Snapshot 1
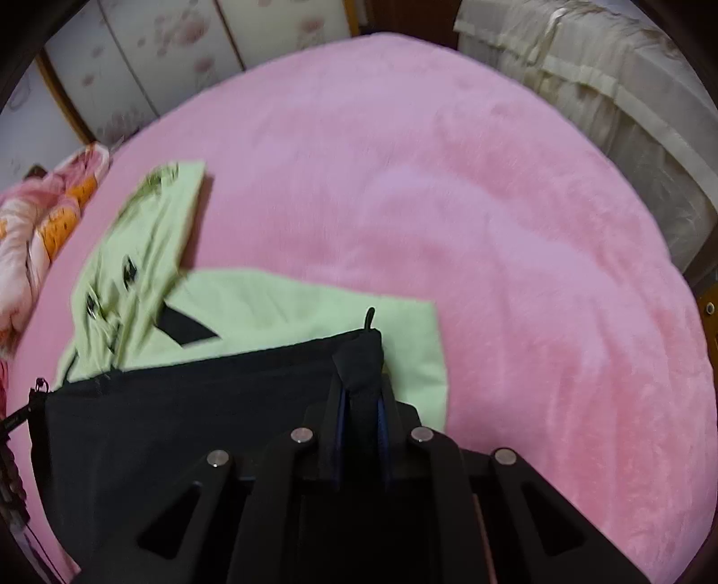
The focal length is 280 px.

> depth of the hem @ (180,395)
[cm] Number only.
15.3
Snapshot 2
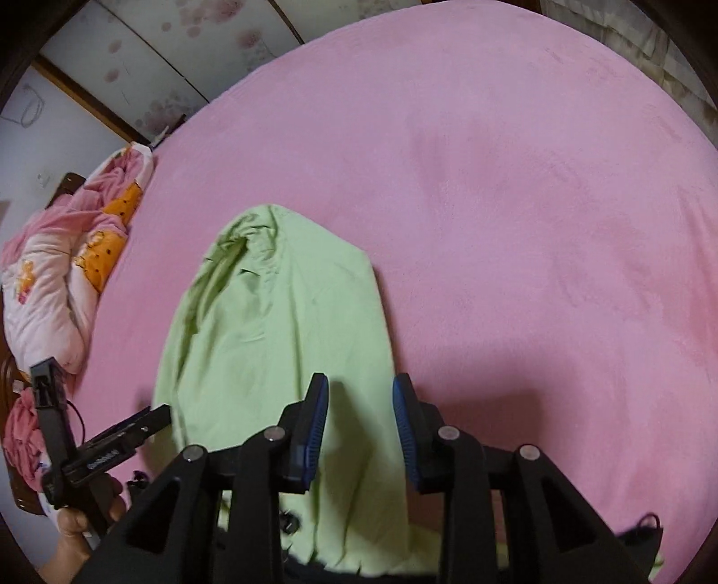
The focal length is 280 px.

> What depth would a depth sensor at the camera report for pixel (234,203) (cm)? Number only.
31.1
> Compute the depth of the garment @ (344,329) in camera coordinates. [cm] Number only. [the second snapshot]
15.8
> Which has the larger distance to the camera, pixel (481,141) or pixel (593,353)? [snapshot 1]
pixel (481,141)
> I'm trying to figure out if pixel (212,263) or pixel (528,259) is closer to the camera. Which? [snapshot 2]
pixel (528,259)
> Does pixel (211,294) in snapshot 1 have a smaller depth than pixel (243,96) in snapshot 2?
yes
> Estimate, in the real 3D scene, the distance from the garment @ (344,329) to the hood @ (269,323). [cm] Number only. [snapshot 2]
6.1
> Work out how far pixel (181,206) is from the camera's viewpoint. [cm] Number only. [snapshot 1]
24.0
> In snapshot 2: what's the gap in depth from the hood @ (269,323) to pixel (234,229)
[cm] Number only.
3.6
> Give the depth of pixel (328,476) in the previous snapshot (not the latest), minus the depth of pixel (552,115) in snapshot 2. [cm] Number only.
-10.5
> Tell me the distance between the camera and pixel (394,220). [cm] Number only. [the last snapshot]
19.6
